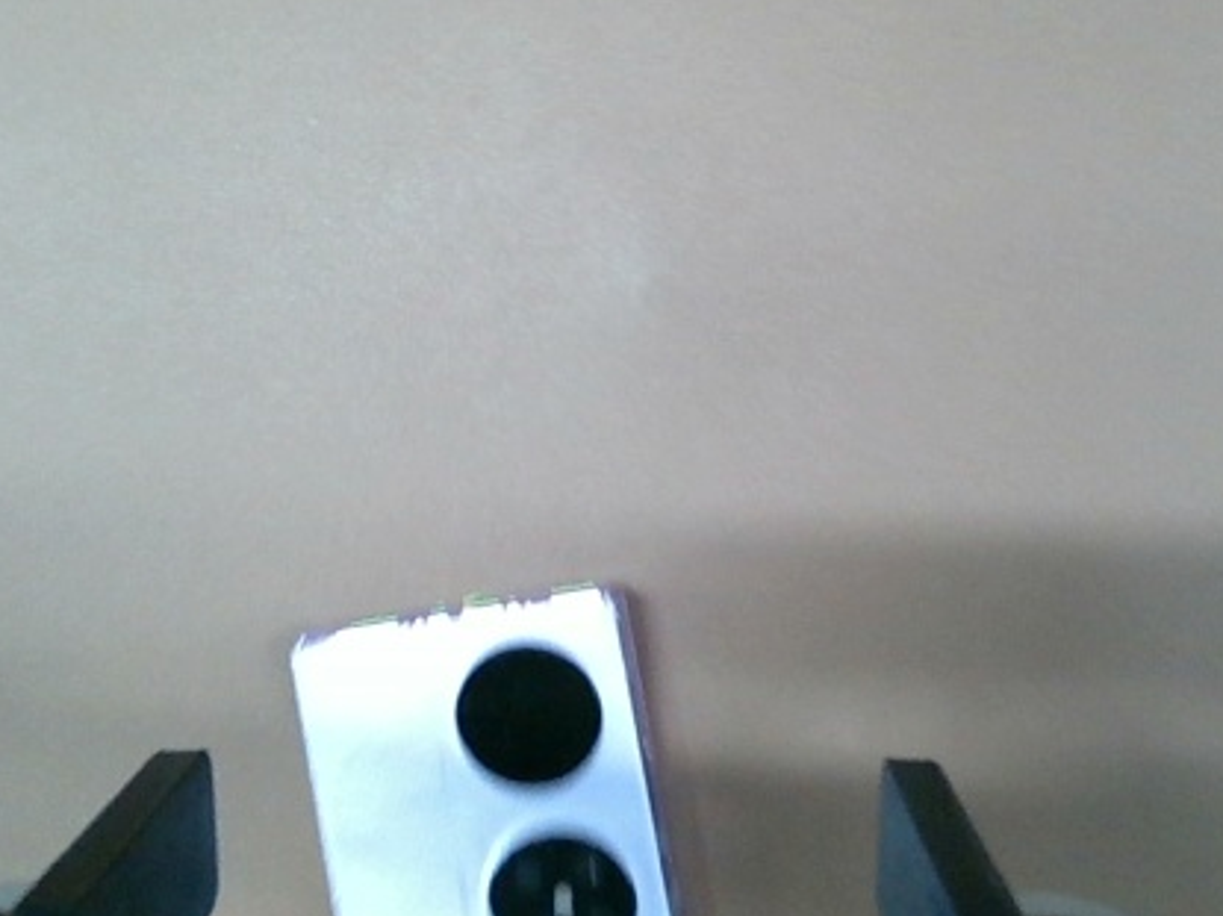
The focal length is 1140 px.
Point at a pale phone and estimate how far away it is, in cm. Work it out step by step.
Position in the image: (493, 808)
Edges: (319, 839), (654, 788)
Size in the image = √((654 − 319)² + (839 − 788)²) = 339 px
True size ≈ 7.3 cm
Distance = focal length × true size ÷ size in the image = 1140 × 7.3 ÷ 339 = 24.5 cm
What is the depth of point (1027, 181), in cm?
24.5
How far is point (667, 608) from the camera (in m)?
0.255
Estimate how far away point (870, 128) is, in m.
0.250
